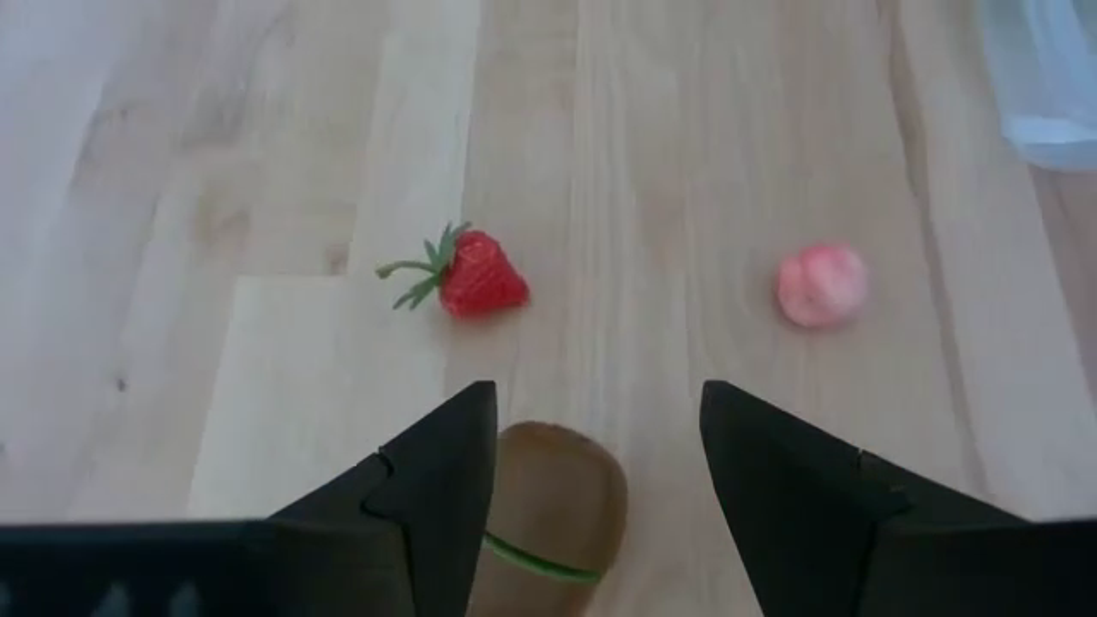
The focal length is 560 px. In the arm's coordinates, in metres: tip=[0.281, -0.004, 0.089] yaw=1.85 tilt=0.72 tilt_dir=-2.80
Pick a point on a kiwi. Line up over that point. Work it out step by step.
Kiwi: pixel (547, 513)
Where the gripper would land: (598, 451)
Error right in the picture ≈ -0.014 m
Error up in the picture ≈ -0.018 m
Picture right, in the arm's axes = (cos(yaw), sin(yaw)) = (cos(1.85), sin(1.85)) = (-0.276, 0.961)
Picture up, in the arm's axes = (-sin(yaw), cos(yaw)) = (-0.961, -0.276)
Move = error right × picture right + error up × picture up = -0.014 × (-0.276, 0.961) + (-0.018) × (-0.961, -0.276) = (0.021, -0.008) m
New position = tip + move = (0.281, -0.004) + (0.021, -0.008) = (0.302, -0.012) m
Length of the move = √(0.021² + (-0.008)²) = 0.022 m
Already lined up (within 0.02 m)? 0.022 ≥ 0.02, so no
